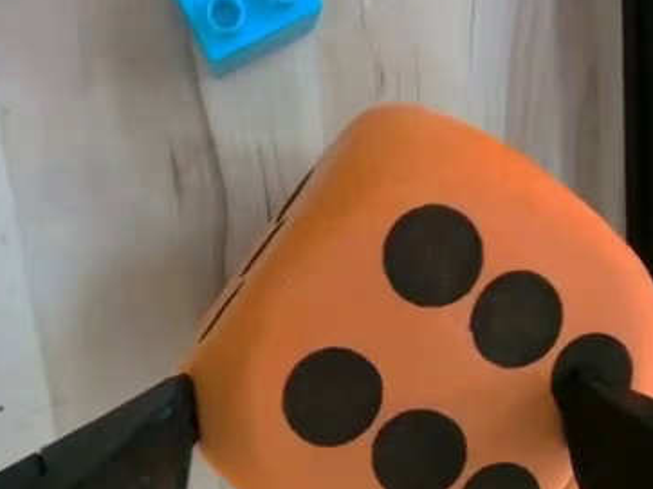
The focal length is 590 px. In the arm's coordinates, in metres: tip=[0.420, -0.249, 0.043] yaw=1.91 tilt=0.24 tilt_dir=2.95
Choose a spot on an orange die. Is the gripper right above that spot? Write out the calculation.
Orange die: pixel (432, 358)
Where the gripper would land: (390, 407)
Offset right in the picture ≈ 0.004 m
Offset up in the picture ≈ 0.012 m
Picture right, in the arm's axes = (cos(yaw), sin(yaw)) = (cos(1.91), sin(1.91)) = (-0.333, 0.943)
Picture up, in the arm's axes = (-sin(yaw), cos(yaw)) = (-0.943, -0.333)
Move = offset right * picture right + offset up * picture up = 0.004 * (-0.333, 0.943) + 0.012 * (-0.943, -0.333) = (-0.013, 0.000) m
Goal = tip + move = (0.420, -0.249) + (-0.013, 0.000) = (0.407, -0.249) m
Distance to move = sqrt((-0.013)^2 + 0.000^2) = 0.013 m
Lined up (within 0.02 m)? 0.013 < 0.02, so yes
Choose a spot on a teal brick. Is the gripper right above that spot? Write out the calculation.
Teal brick: pixel (249, 17)
Where the gripper would land: (390, 407)
Offset right in the picture ≈ -0.025 m
Offset up in the picture ≈ 0.077 m
Picture right, in the arm's axes = (cos(yaw), sin(yaw)) = (cos(1.91), sin(1.91)) = (-0.333, 0.943)
Picture up, in the arm's axes = (-sin(yaw), cos(yaw)) = (-0.943, -0.333)
Move = offset right * picture right + offset up * picture up = -0.025 * (-0.333, 0.943) + 0.077 * (-0.943, -0.333) = (-0.064, -0.049) m
Goal = tip + move = (0.420, -0.249) + (-0.064, -0.049) = (0.356, -0.298) m
Distance to move = sqrt((-0.064)^2 + (-0.049)^2) = 0.081 m
Lined up (within 0.02 m)? 0.081 >= 0.02, so no
